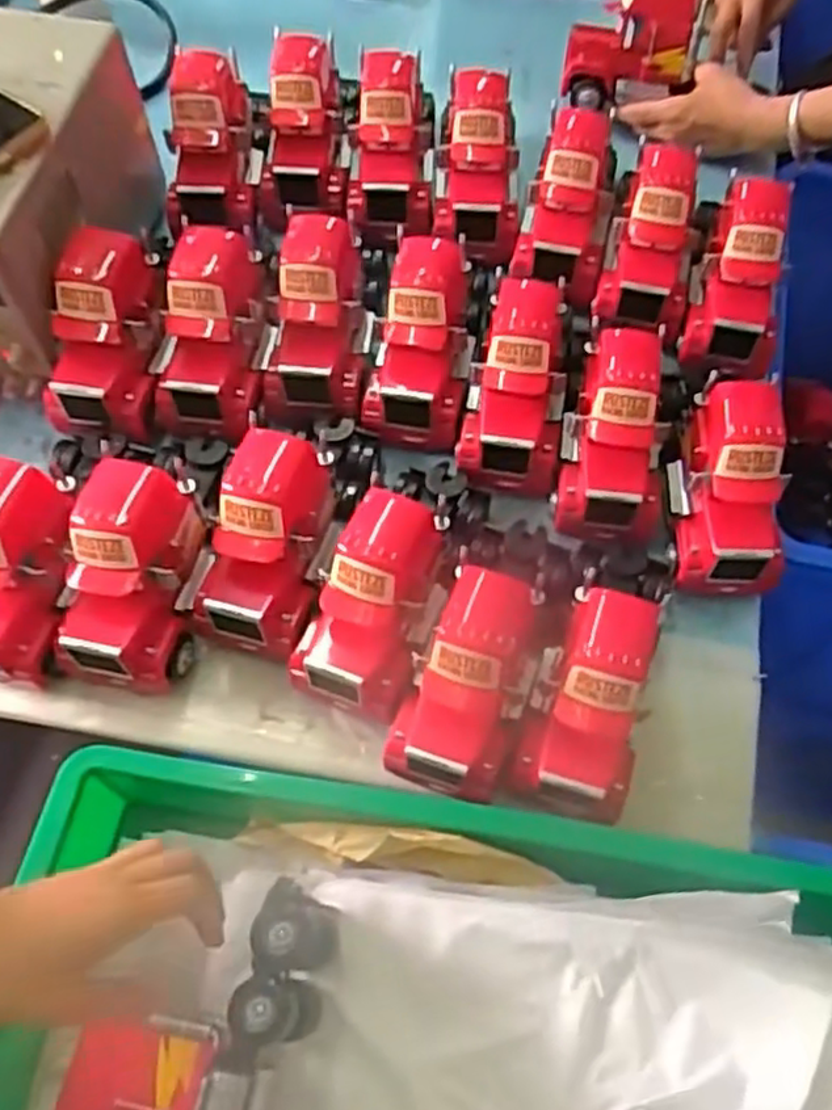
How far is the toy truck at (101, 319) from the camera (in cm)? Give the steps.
Edge pixels: (113, 230), (94, 436)
Actual size ~ 15.1 cm
Size in pixels = sqrt((113 - 94)**2 + (436 - 230)**2) = 207 px
Focal length ~ 850 px
Distance from the camera = focal length * actual size / size in pixels = 850 * 15.1 / 207 = 62.0 cm
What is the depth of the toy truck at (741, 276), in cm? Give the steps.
Edge pixels: (750, 175), (723, 374)
Actual size ~ 16.3 cm
Size in pixels = sqrt((750 - 723)**2 + (374 - 175)**2) = 201 px
Distance from the camera = focal length * actual size / size in pixels = 850 * 16.3 / 201 = 68.9 cm
